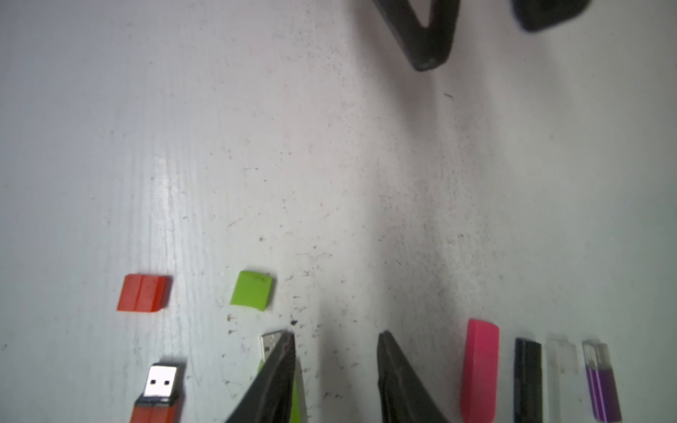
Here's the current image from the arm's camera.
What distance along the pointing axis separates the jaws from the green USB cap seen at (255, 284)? 1.4 in
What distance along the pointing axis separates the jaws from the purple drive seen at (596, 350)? 2.0 in
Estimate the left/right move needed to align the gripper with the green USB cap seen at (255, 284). 1.8 in to the left
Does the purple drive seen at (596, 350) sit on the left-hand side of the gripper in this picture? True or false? false
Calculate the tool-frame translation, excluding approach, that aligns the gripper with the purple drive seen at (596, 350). 7.5 in to the right, 3.0 in down
